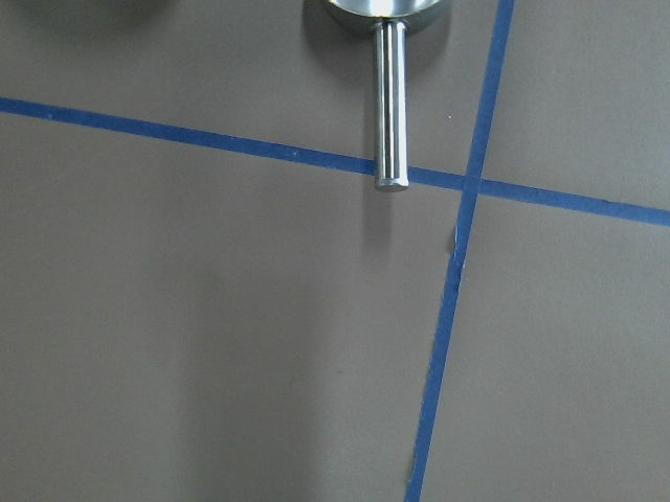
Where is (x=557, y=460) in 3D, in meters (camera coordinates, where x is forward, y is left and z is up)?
(0.317, -0.145, -0.139)

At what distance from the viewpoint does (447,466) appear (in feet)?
1.05

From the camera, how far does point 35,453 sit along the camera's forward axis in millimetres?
332

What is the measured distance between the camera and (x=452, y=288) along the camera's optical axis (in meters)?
0.32

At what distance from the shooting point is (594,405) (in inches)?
12.43

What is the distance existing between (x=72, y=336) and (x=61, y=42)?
0.656 feet

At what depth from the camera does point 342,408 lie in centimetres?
32.3

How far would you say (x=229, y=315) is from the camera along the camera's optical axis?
325 millimetres

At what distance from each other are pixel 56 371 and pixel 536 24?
1.297 feet

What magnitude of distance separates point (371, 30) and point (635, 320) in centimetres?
24.8

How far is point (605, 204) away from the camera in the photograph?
313 millimetres

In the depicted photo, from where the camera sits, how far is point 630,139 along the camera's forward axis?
311 mm

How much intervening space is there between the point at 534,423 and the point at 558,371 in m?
0.04

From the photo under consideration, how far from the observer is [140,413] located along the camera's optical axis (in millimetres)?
329

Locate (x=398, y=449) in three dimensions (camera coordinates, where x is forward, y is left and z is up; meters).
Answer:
(0.322, -0.041, -0.133)

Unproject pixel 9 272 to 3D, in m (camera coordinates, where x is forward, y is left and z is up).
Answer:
(0.331, 0.224, -0.016)

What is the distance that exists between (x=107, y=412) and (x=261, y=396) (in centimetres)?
10.7

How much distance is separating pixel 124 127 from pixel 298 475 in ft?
0.86
